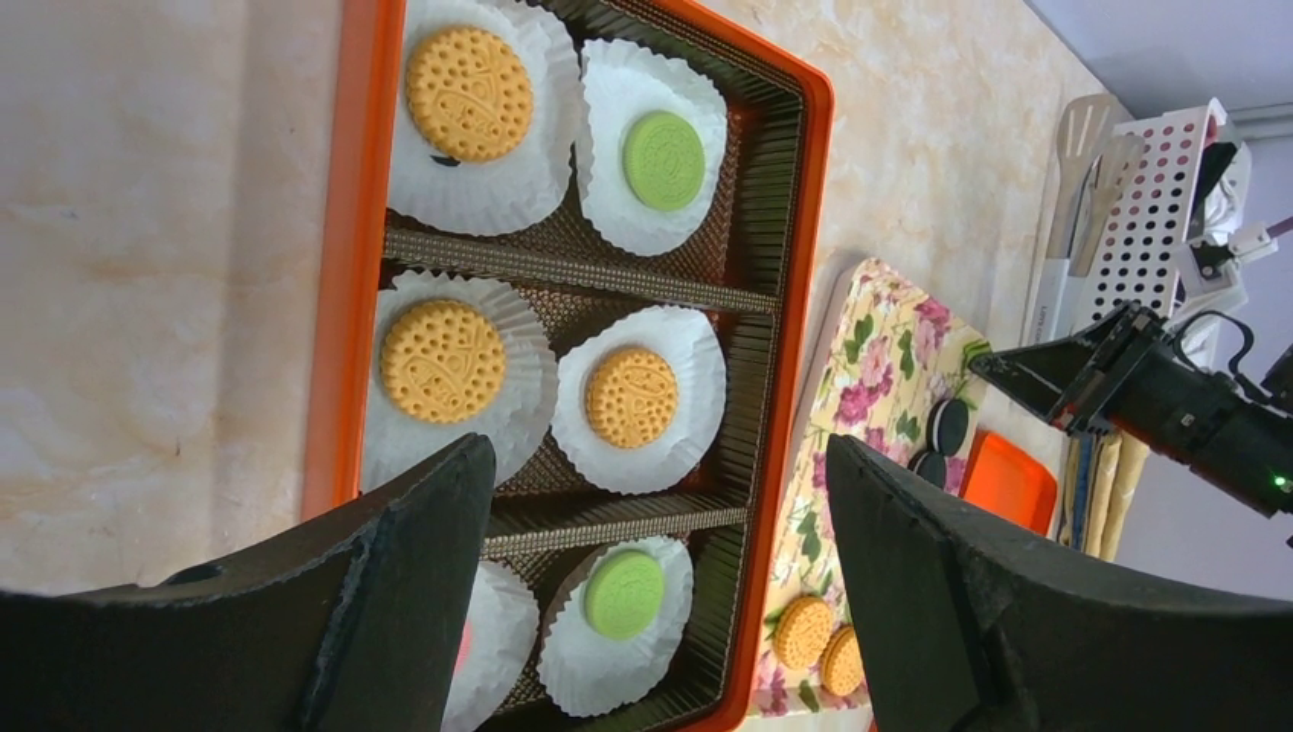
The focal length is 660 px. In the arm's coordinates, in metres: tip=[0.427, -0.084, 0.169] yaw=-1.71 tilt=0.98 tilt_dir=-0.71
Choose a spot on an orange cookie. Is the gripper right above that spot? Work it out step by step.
Orange cookie: at (801, 636)
Where the gripper would land: (440, 390)
Gap right in the picture ≈ 0.236 m
Gap up in the picture ≈ -0.183 m
Picture right, in the arm's axes = (cos(yaw), sin(yaw)) = (cos(-1.71), sin(-1.71)) = (-0.139, -0.990)
Picture up, in the arm's axes = (-sin(yaw), cos(yaw)) = (0.990, -0.139)
Move = gap right * picture right + gap up * picture up = 0.236 * (-0.139, -0.990) + (-0.183) * (0.990, -0.139) = (-0.214, -0.208) m
New position = tip + move = (0.427, -0.084) + (-0.214, -0.208) = (0.213, -0.292) m
Length of the move = sqrt((-0.214)^2 + (-0.208)^2) = 0.298 m
Lined up (within 0.02 m)? 0.298 >= 0.02, so no
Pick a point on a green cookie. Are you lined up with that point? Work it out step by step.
Green cookie: at (662, 144)
Where the gripper would land: (440, 390)
Gap right in the picture ≈ 0.107 m
Gap up in the picture ≈ 0.106 m
Picture right, in the arm's axes = (cos(yaw), sin(yaw)) = (cos(-1.71), sin(-1.71)) = (-0.139, -0.990)
Picture up, in the arm's axes = (-sin(yaw), cos(yaw)) = (0.990, -0.139)
Move = gap right * picture right + gap up * picture up = 0.107 * (-0.139, -0.990) + 0.106 * (0.990, -0.139) = (0.090, -0.121) m
New position = tip + move = (0.427, -0.084) + (0.090, -0.121) = (0.517, -0.205) m
Length of the move = sqrt(0.090^2 + (-0.121)^2) = 0.151 m
Lined up (within 0.02 m)? 0.151 >= 0.02, so no
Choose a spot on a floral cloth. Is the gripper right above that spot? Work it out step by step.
Floral cloth: at (900, 346)
Where the gripper would land: (440, 390)
Gap right in the picture ≈ 0.335 m
Gap up in the picture ≈ 0.002 m
Picture right, in the arm's axes = (cos(yaw), sin(yaw)) = (cos(-1.71), sin(-1.71)) = (-0.139, -0.990)
Picture up, in the arm's axes = (-sin(yaw), cos(yaw)) = (0.990, -0.139)
Move = gap right * picture right + gap up * picture up = 0.335 * (-0.139, -0.990) + 0.002 * (0.990, -0.139) = (-0.045, -0.332) m
New position = tip + move = (0.427, -0.084) + (-0.045, -0.332) = (0.382, -0.416) m
Length of the move = sqrt((-0.045)^2 + (-0.332)^2) = 0.335 m
Lined up (within 0.02 m)? 0.335 >= 0.02, so no
